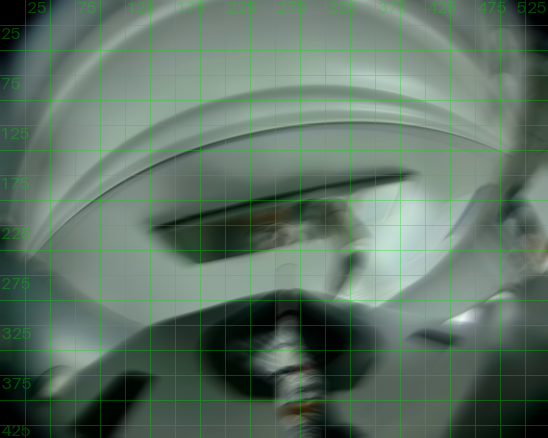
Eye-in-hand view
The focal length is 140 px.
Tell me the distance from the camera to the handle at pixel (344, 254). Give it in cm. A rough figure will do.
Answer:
12 cm
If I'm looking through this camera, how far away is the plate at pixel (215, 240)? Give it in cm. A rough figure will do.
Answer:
15 cm
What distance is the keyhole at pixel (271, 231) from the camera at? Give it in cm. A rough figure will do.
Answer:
15 cm
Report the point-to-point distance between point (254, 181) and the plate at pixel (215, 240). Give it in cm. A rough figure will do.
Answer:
8 cm
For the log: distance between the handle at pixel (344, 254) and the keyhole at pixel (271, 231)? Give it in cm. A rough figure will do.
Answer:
8 cm
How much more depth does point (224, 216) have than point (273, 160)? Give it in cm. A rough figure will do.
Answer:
2 cm
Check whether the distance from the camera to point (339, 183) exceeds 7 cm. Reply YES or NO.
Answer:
YES
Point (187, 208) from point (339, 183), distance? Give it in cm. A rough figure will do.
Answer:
16 cm
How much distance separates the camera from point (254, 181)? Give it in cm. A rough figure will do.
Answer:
12 cm
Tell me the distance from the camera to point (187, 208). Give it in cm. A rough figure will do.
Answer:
13 cm
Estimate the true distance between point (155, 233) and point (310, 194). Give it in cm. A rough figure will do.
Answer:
18 cm
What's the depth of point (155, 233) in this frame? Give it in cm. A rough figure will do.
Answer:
14 cm
